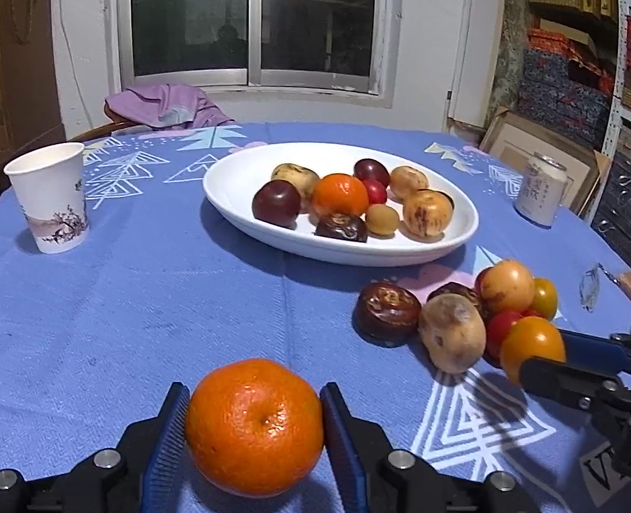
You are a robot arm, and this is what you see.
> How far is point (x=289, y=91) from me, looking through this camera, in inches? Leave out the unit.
53
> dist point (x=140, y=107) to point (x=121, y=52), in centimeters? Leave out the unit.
48
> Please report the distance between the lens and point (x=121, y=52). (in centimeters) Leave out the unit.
114
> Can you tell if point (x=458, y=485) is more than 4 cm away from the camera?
yep
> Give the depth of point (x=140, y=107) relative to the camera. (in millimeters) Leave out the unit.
976
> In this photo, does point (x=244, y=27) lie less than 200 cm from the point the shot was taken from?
yep
